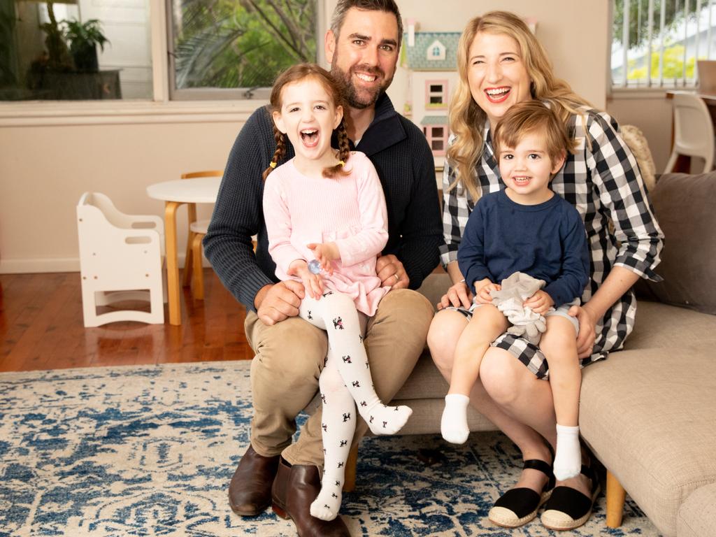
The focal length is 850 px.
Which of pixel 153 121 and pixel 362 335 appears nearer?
pixel 362 335

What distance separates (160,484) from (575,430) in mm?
1027

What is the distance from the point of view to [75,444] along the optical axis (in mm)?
2381

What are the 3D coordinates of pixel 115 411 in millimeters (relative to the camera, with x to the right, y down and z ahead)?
(-754, 444, 2635)

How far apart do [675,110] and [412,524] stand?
4.08 m

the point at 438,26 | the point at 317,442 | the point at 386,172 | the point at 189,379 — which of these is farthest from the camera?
the point at 438,26

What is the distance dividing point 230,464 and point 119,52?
9.97ft

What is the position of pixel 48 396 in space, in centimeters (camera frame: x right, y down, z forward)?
(-101, 42, 277)

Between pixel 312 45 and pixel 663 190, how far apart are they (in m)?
2.78

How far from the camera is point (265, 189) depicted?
6.68 feet

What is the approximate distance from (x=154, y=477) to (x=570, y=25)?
10.8 feet

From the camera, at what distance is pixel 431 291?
2.43 metres

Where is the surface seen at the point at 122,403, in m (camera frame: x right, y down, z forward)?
(-0.75, 0.43, 2.71)

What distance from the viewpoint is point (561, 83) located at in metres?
2.09

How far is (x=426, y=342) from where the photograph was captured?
1972 millimetres

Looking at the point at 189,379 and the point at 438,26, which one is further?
the point at 438,26

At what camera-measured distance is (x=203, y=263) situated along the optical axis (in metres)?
4.59

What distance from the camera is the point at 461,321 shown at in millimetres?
1909

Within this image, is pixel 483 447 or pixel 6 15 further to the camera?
pixel 6 15

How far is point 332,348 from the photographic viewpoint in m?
1.82

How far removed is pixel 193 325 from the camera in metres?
3.60

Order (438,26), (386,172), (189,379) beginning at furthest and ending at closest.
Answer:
1. (438,26)
2. (189,379)
3. (386,172)

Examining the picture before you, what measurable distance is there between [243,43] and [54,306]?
5.88 ft
